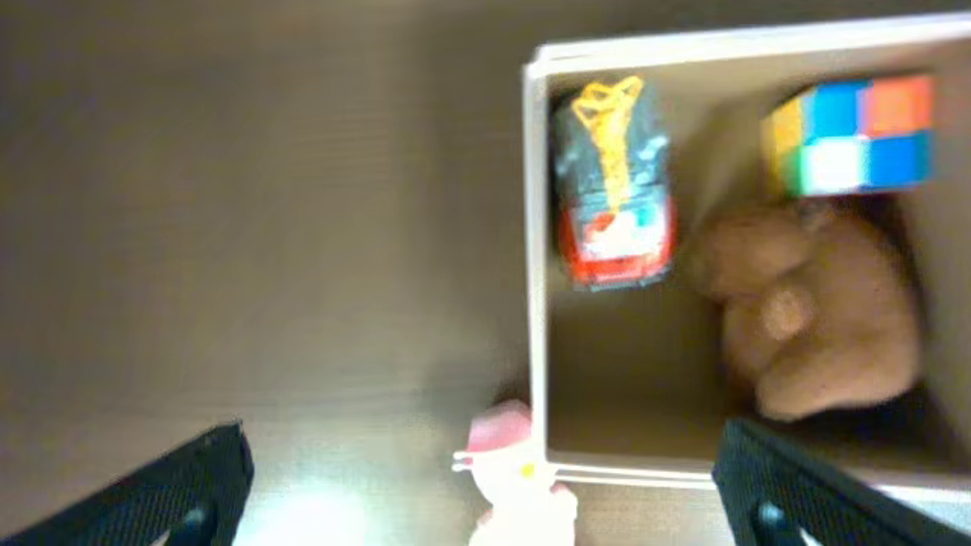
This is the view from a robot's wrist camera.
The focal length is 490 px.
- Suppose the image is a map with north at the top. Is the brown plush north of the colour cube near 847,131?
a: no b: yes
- a
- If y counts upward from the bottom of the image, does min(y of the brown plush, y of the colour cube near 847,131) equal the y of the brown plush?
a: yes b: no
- a
